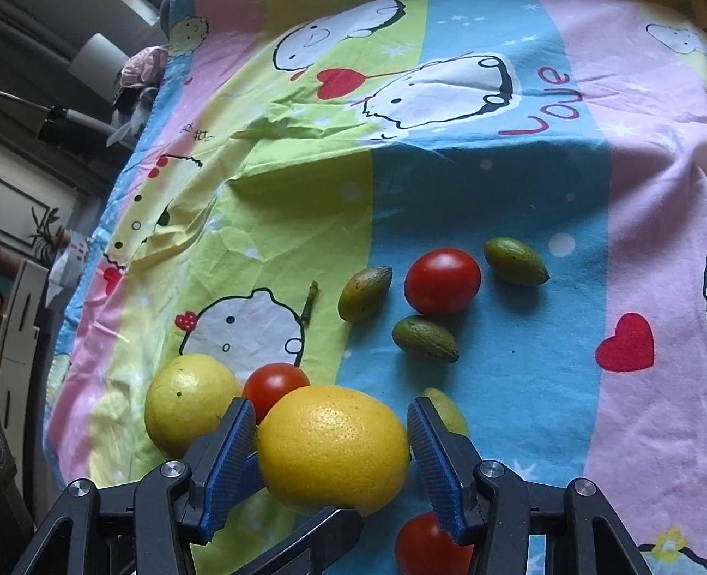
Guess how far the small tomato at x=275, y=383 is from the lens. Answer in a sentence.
The photo places the small tomato at x=275, y=383 at a depth of 14.1 centimeters.

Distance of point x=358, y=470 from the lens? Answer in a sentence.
From the look of it, point x=358, y=470 is 9.2 centimeters from the camera.

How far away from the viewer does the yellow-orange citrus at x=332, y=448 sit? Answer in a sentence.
From the look of it, the yellow-orange citrus at x=332, y=448 is 9.4 centimeters from the camera.

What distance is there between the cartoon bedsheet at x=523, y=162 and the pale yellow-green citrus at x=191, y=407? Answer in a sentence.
The actual distance between the cartoon bedsheet at x=523, y=162 and the pale yellow-green citrus at x=191, y=407 is close to 18.4 centimeters.

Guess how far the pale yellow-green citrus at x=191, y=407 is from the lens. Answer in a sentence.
The pale yellow-green citrus at x=191, y=407 appears at a camera distance of 12.6 centimeters.

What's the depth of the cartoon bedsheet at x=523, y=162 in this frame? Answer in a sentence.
The camera sees the cartoon bedsheet at x=523, y=162 at a depth of 13.2 centimeters.

